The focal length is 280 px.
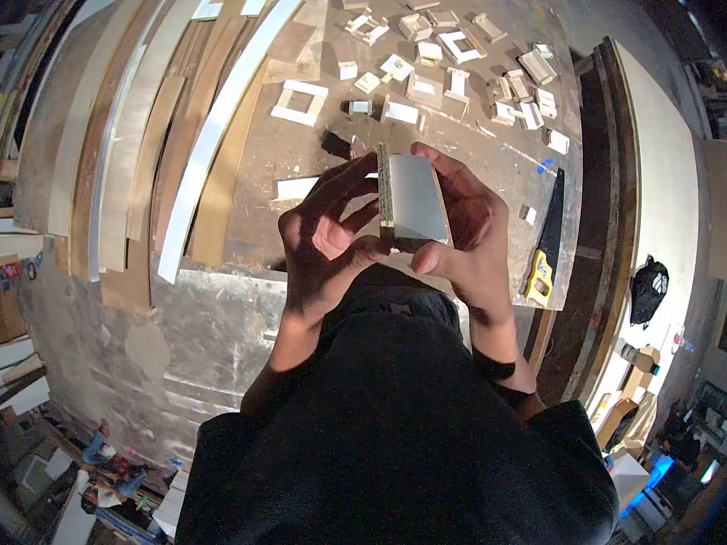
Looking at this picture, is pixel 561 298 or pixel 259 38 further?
pixel 561 298

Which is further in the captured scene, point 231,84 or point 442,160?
point 231,84

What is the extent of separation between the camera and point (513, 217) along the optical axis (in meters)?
0.656

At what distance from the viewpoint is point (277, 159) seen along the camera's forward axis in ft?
1.969

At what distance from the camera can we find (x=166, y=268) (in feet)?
1.906

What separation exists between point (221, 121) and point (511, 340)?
2.277ft

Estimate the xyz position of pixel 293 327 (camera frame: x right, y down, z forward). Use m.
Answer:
(-0.065, 0.051, 0.255)

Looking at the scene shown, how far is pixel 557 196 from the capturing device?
0.646 meters

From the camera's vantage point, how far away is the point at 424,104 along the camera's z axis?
1.925ft

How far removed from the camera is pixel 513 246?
26.17 inches

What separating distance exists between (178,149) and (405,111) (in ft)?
1.872

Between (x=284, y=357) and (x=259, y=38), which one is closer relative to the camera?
(x=284, y=357)

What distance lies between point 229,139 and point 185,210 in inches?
7.98

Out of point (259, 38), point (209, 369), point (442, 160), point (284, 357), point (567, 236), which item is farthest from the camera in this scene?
point (209, 369)

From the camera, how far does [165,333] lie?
1.238m

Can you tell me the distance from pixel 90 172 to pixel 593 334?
193.2cm

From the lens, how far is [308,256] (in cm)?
22.8

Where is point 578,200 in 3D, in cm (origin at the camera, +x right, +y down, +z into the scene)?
(65.6, -21.6, 64.8)

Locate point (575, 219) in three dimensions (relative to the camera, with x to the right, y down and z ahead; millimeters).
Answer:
(638, -155, 653)

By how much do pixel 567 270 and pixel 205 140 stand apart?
3.435ft

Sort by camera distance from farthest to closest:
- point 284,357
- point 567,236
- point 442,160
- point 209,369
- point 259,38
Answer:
1. point 209,369
2. point 567,236
3. point 259,38
4. point 284,357
5. point 442,160

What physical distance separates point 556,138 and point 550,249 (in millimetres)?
324

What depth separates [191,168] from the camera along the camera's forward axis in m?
0.547
